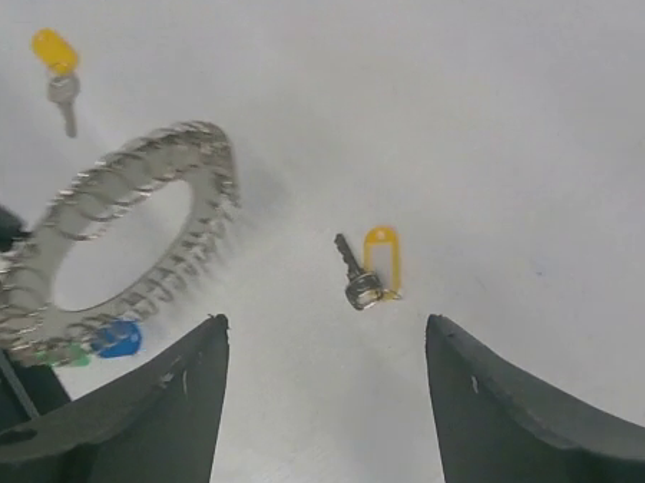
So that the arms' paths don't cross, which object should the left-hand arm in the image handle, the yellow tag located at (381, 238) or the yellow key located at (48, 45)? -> The yellow key.
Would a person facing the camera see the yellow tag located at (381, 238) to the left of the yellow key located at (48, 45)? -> Yes.
